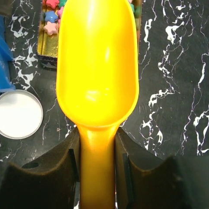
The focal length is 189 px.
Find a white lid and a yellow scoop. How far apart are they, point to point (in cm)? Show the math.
White lid: at (16, 114), depth ≈ 33.1 cm
Yellow scoop: at (97, 65), depth ≈ 15.4 cm
Offset in the image plane ≈ 15.2 cm
Depth offset = 33.1 − 15.4 = 17.7 cm
Total distance = √(offset in the image plane² + depth offset²) = √(15.2² + 17.7²) = 23.3 cm
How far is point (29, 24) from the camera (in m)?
0.35
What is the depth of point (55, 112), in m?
0.35
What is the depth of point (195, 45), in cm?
40.6
